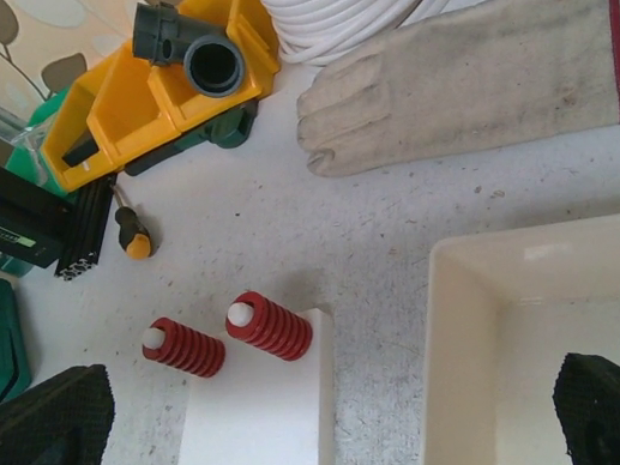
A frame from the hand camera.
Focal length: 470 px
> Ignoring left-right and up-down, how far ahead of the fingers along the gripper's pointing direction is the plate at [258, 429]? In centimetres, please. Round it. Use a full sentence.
Ignoring sideways offset, the plate at [258, 429] is ahead of the fingertips along the gripper's axis by 13cm.
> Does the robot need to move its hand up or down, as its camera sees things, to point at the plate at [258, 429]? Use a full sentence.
Seen from the hand camera, aiming at the plate at [258, 429] calls for a shift down.
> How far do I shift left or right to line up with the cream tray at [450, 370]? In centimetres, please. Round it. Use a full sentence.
To line the gripper up with the cream tray at [450, 370], it needs to move 5cm right.
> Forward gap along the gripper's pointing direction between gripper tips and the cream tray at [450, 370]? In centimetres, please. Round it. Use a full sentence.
The approach depth from the fingertips to the cream tray at [450, 370] is about 8cm.
